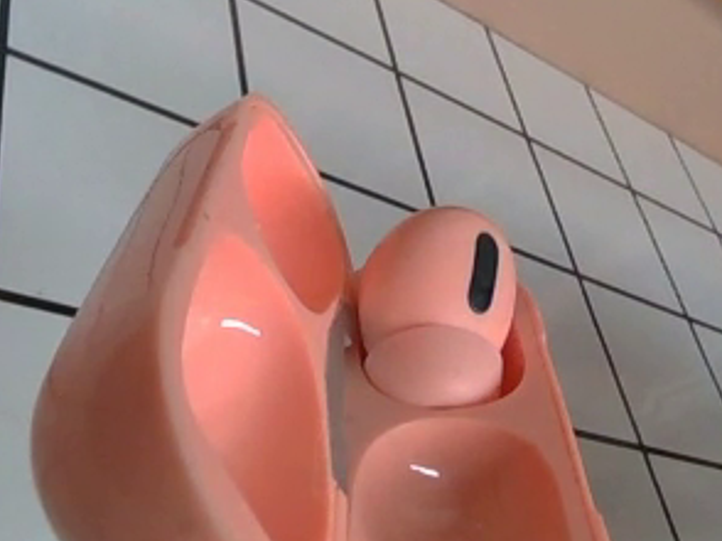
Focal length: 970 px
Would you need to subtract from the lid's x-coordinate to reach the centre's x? No
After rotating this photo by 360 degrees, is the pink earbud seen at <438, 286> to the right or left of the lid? Right
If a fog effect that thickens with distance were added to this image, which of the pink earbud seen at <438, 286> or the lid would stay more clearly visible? The lid
